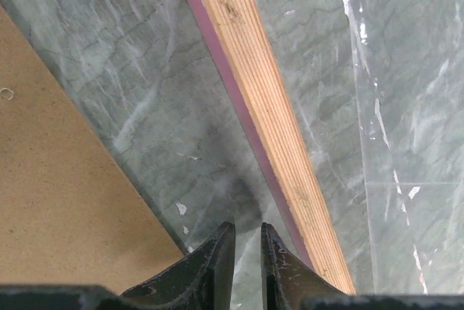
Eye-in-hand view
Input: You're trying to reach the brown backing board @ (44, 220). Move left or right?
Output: left
